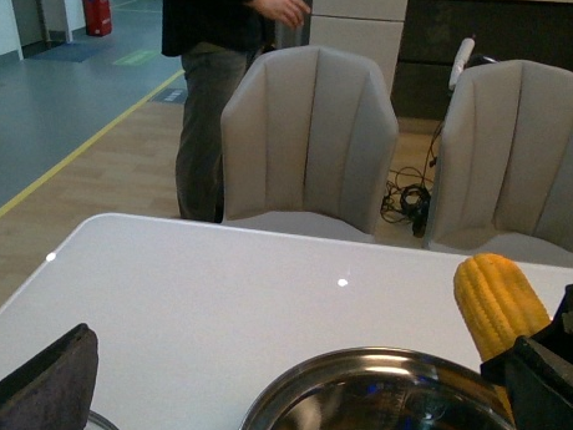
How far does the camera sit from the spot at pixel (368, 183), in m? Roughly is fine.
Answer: about 1.39 m
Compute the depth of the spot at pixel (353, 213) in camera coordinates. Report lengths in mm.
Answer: about 1453 mm
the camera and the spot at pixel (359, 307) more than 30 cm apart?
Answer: yep
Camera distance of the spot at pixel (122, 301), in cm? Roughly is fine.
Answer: about 65 cm
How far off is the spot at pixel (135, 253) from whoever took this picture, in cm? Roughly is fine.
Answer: about 75 cm
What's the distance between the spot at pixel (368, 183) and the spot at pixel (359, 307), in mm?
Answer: about 744 mm
